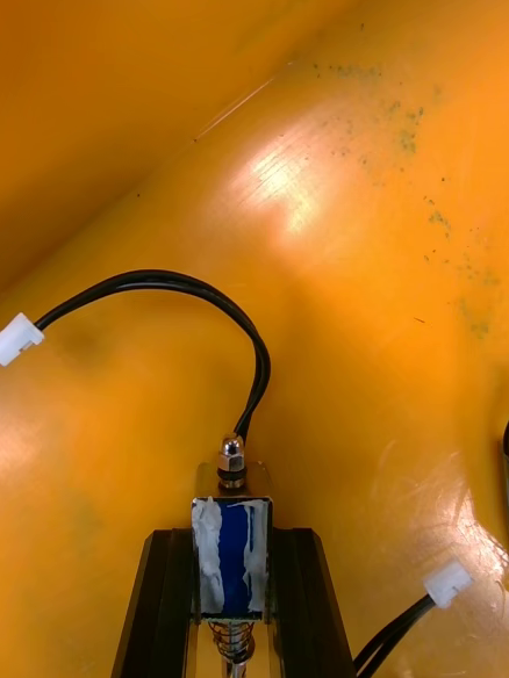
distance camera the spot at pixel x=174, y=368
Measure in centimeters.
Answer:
About 10.2 centimeters
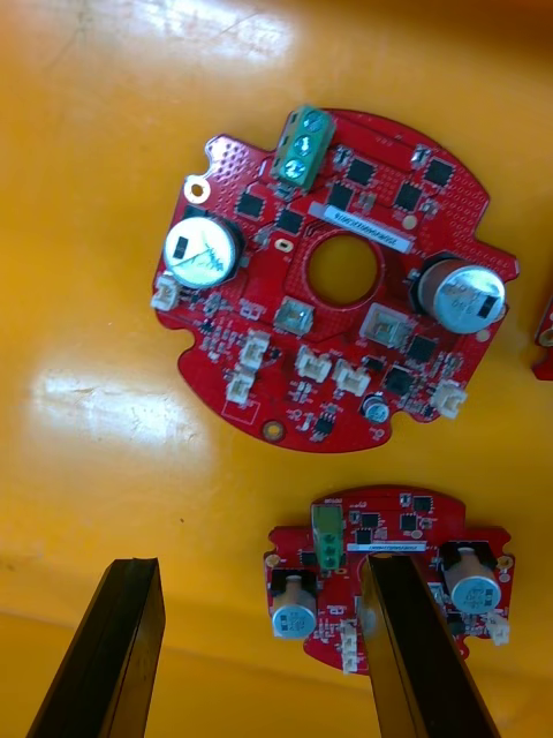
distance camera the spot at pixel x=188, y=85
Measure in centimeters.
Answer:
About 10.8 centimeters
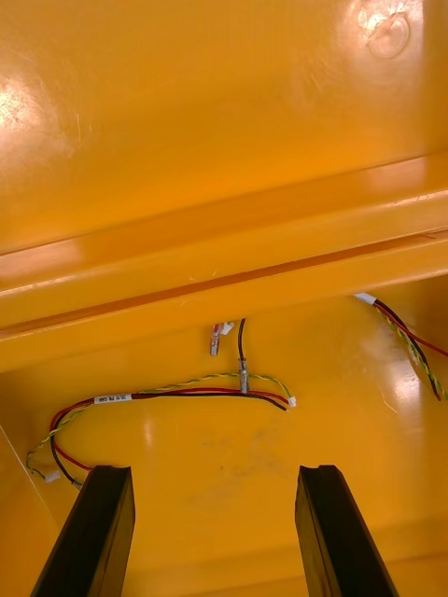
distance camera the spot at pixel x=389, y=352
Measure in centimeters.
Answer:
About 22.4 centimeters
